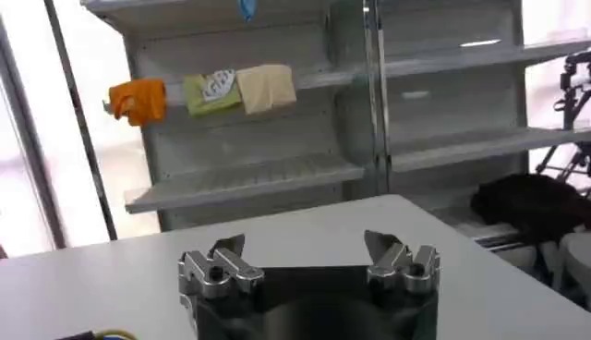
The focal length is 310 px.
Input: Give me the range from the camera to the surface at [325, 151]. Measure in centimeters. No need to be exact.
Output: 151 centimeters
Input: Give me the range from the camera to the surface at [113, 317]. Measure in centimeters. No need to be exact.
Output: 36 centimeters
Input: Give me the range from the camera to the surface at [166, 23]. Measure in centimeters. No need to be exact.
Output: 125 centimeters
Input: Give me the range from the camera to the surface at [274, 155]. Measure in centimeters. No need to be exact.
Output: 150 centimeters
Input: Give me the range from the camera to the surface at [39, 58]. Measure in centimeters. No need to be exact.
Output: 152 centimeters
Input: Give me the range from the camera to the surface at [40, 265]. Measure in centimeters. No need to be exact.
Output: 53 centimeters
